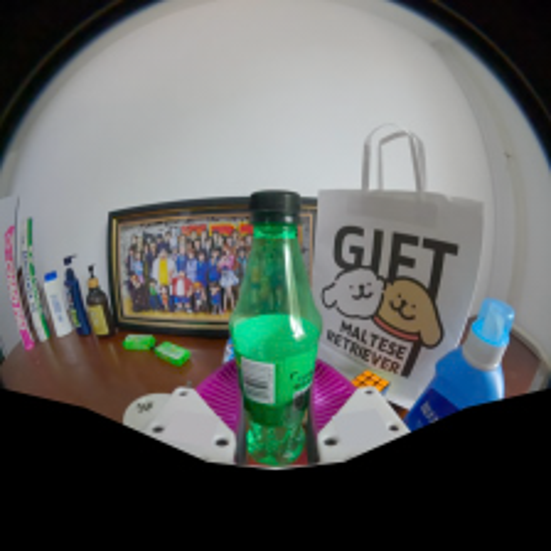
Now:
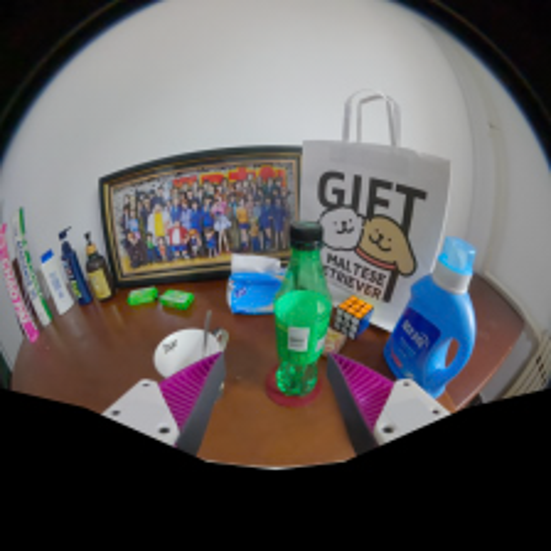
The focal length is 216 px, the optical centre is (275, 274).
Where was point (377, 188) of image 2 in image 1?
[401, 244]
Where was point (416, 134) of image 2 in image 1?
[438, 180]
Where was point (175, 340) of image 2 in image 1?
[152, 402]
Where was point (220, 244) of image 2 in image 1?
[225, 302]
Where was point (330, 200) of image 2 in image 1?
[347, 260]
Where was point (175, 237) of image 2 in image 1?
[179, 288]
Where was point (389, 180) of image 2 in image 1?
[415, 234]
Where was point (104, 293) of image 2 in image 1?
[102, 330]
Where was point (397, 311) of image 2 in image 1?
[417, 387]
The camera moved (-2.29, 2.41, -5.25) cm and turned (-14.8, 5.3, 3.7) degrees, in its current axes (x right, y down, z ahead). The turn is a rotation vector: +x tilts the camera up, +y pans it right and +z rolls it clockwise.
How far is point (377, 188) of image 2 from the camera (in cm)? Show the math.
Same point in image 1: (401, 244)
Lens distortion: too large to triangulate
Depth by eye ≈ 32.0 cm
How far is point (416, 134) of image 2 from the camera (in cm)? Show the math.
Same point in image 1: (438, 180)
Lens distortion: too large to triangulate
Depth by eye ≈ 53.9 cm
